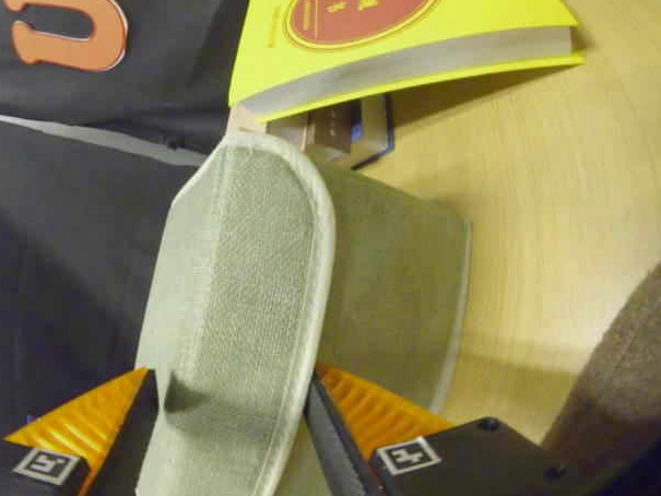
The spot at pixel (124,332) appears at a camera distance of 0.97 m.
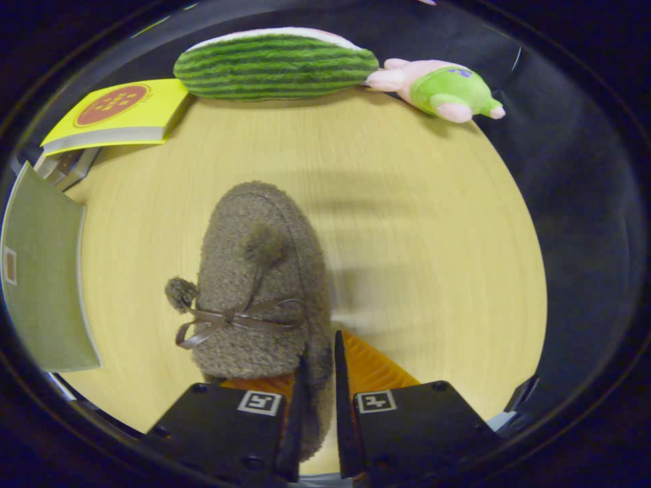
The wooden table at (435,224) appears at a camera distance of 0.21 m.
